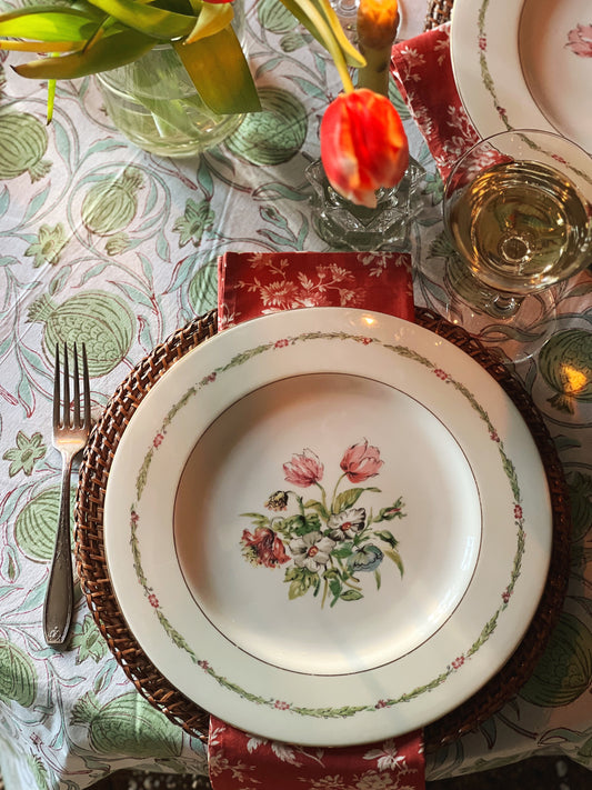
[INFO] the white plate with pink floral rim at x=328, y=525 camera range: 26 in
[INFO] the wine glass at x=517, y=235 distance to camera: 28 in
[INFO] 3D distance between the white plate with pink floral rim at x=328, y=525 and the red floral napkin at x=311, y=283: 6 in
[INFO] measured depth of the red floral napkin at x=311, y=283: 28 in
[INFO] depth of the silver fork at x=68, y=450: 28 in
